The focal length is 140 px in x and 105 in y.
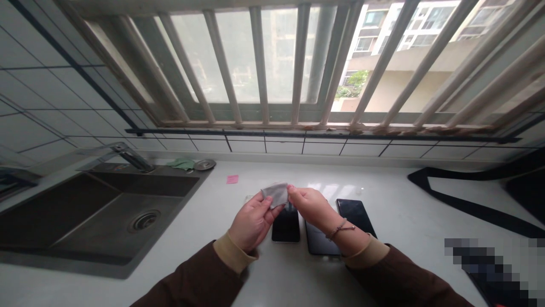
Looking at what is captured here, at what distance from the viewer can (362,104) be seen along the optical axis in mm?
414

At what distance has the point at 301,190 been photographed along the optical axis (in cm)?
31.5

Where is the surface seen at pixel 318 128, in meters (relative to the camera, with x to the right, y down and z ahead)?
(0.141, -0.117, 0.465)

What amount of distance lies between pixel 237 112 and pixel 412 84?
50.3cm

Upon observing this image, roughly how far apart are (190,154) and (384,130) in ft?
2.509

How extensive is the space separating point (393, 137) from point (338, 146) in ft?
0.579

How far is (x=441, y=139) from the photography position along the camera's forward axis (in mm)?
457

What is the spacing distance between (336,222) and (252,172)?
435mm

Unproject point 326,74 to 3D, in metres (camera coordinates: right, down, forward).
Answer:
(0.165, -0.349, 0.446)

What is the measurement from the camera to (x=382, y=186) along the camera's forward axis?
0.467 m

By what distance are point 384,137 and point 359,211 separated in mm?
337

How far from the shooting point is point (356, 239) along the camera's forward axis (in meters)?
0.236

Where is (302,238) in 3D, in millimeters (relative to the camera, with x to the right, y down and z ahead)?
(64, 275, 332)

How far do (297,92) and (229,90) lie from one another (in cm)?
20.1

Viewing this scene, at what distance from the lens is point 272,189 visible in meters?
0.320

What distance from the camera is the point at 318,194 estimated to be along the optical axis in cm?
30.1

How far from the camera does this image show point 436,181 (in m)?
0.462

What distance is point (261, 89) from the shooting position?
1.272ft
